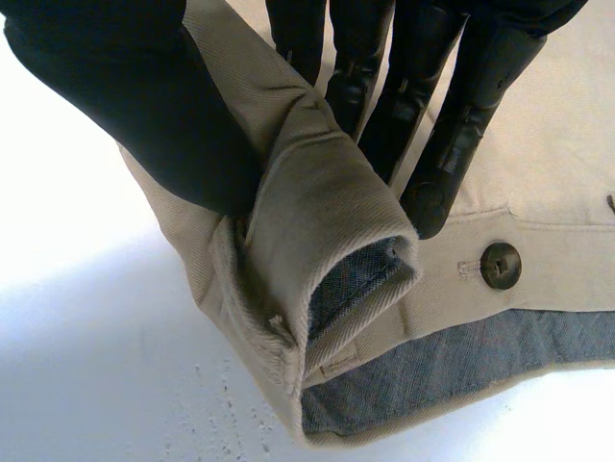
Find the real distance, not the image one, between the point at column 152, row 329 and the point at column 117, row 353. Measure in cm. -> Approx. 1.5 cm.
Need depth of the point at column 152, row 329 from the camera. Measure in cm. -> Approx. 14.4 cm.
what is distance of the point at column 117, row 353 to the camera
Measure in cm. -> Approx. 14.0 cm.
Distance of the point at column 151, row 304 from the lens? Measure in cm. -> Approx. 14.7 cm.
